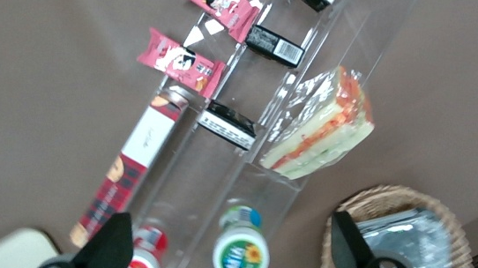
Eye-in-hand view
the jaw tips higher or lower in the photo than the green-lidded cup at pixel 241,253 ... higher
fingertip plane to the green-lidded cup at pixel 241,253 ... 17.5 centimeters
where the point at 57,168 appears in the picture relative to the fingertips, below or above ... above
